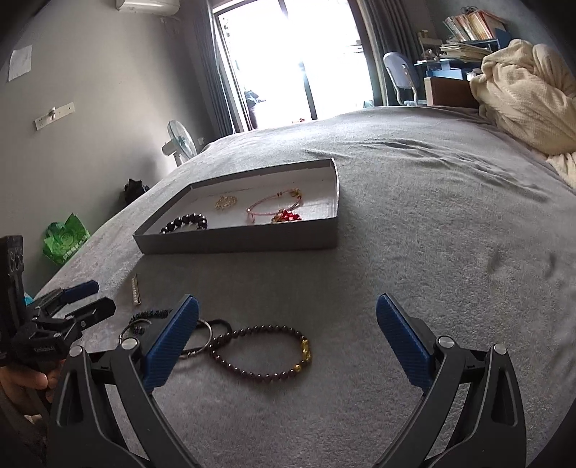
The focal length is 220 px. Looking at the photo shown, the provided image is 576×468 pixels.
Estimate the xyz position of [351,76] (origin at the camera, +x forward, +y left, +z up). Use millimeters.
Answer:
(1991, -766, 1849)

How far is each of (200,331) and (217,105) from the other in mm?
2657

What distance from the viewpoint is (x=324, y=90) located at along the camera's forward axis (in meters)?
2.23

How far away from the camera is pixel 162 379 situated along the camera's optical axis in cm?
6.2

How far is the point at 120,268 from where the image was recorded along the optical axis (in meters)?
0.27

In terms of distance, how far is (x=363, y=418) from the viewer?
0.285 ft

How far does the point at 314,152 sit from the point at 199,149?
213.5cm

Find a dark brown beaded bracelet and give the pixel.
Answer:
(259, 351)

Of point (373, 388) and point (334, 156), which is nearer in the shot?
point (373, 388)

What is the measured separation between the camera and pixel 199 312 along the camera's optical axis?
183mm

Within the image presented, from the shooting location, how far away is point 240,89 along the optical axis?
92.12 inches

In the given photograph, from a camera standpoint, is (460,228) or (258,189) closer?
(460,228)

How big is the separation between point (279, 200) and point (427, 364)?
0.30 metres

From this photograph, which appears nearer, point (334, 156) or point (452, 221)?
point (452, 221)

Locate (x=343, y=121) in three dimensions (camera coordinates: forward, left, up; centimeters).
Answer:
(81.8, -24.4, 47.7)

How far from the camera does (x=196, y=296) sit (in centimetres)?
20.0

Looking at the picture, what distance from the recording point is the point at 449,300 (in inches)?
5.18

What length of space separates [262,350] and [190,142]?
198.8 cm
